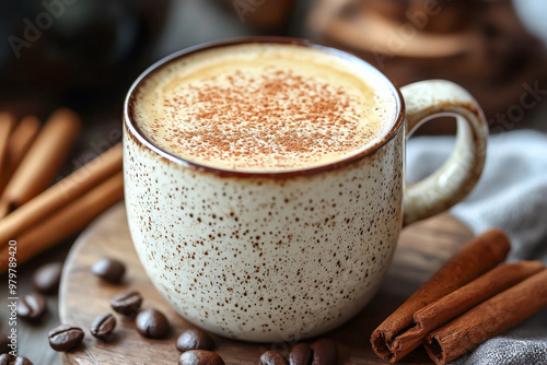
<question>Measure longest side of the coffee foam. A rough figure will do.</question>
<answer>~9 cm</answer>
<question>Measure longest side of the mug rim seen at (257, 174). A rough figure will do.</question>
<answer>~9 cm</answer>
<question>How wide must the gripper open to fit around the speckled ceramic mug seen at (288, 219)? A rough figure will do.</question>
<answer>~11 cm</answer>
<question>In this image, which is closer: the cinnamon stick seen at (440, 287) or the mug rim seen at (257, 174)?</question>
<answer>the mug rim</answer>
<question>Estimate how far the coffee foam seen at (264, 107) lies from the mug rim seen at (257, 174) in the physical scene. A rough figure will do.</question>
<answer>~5 cm</answer>
